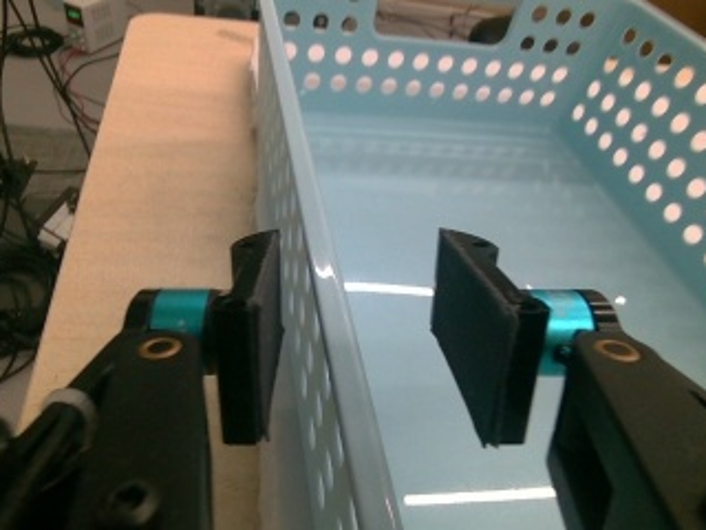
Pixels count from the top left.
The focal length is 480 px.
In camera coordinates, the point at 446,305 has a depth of 4.1 in.
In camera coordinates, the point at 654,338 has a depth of 9.1 in.
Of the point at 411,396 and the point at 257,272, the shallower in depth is the point at 257,272.
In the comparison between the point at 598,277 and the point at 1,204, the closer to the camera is the point at 598,277.
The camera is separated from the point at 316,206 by 4.2 in.
